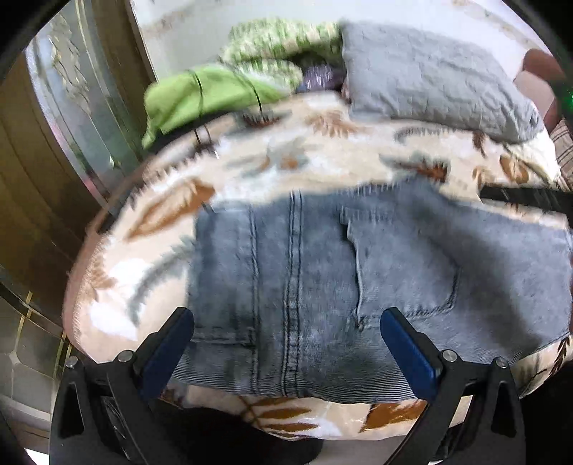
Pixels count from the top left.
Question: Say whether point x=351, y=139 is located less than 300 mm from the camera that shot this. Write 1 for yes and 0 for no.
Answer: 0

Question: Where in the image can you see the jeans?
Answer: x=322, y=271

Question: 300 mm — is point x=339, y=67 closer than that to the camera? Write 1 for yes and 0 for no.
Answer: 0

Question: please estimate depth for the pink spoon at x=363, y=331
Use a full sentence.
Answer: I can't answer that: there isn't a pink spoon in the photo.

